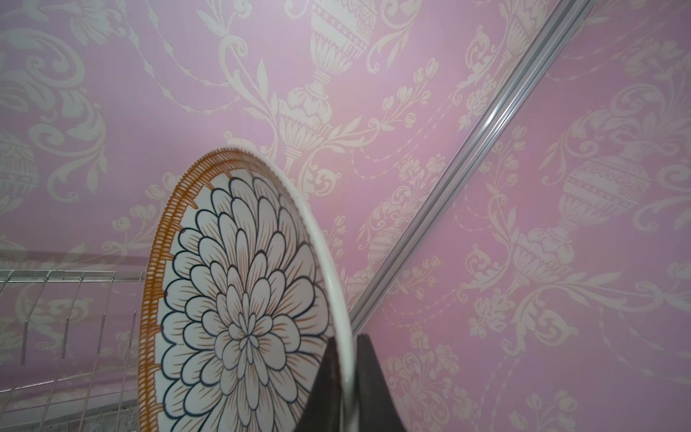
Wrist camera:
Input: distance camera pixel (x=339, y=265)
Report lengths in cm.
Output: 53
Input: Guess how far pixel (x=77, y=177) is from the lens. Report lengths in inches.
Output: 10
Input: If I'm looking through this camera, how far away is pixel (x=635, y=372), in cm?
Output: 29
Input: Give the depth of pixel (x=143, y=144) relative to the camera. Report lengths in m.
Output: 0.27
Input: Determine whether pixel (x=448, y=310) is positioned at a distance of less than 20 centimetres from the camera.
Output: Nope
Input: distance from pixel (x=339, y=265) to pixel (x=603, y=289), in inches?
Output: 16
